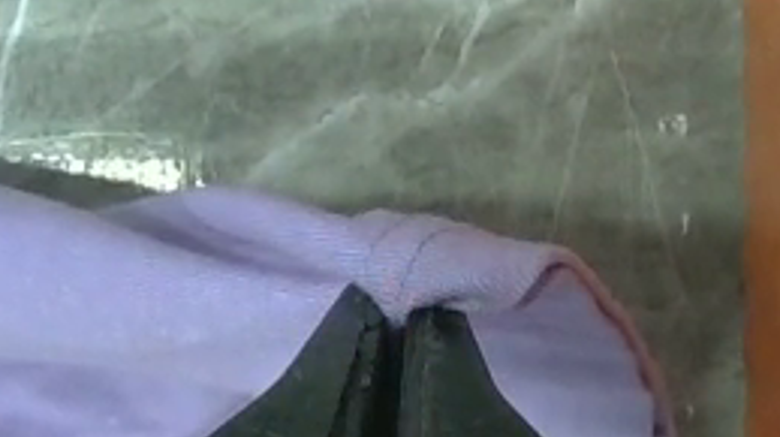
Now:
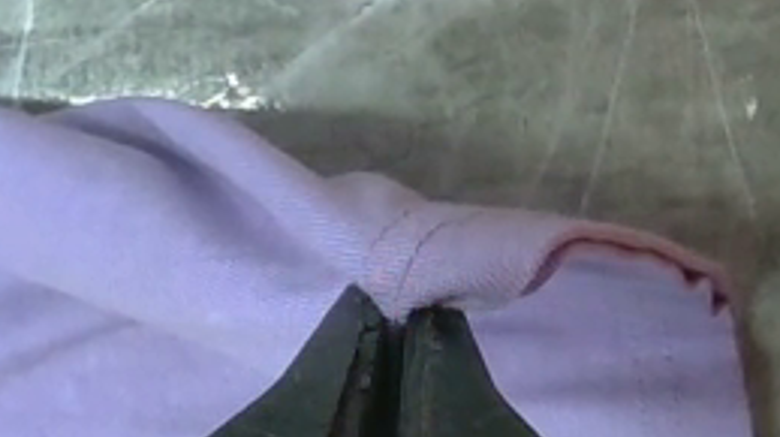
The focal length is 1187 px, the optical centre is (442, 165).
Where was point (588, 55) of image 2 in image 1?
[535, 164]
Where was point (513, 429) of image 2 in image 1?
on the gripper
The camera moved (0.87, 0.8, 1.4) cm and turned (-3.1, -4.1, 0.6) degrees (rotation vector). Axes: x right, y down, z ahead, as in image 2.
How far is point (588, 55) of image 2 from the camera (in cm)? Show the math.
Match in image 1: (535, 164)
Lens distortion: small
Corrected for the turn = (535, 164) rotated by (3.1, 4.1, -0.6) degrees = (621, 98)
Shift in y = 98 - 55 = 43 px
Pixels from centre = 98 - 165 = -67 px
Depth = (focal length · move down - pixels from centre · move ahead) / shift = (1187 · 0.8 - (-67) · 1.4) / 43 = (949.6 - (-93.8)) / 43 = 1043.4 / 43 = 24.3 cm
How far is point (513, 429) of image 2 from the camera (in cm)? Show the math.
Match in image 1: it moves with the camera, so can't triangulate
Estimated depth ≈ 9.7 cm
